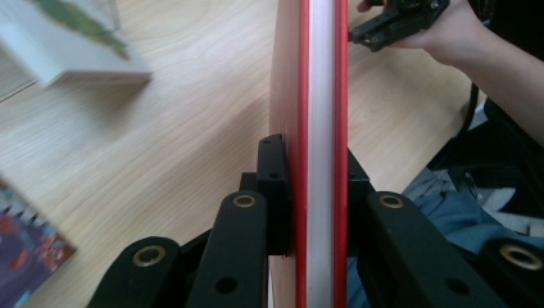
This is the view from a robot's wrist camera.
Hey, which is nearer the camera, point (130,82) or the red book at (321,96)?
red book at (321,96)
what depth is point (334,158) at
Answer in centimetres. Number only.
7.1
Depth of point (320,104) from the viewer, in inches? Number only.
2.8
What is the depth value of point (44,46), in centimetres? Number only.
15.3
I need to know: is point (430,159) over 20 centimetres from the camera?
yep
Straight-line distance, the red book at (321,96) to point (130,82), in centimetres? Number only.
23.7
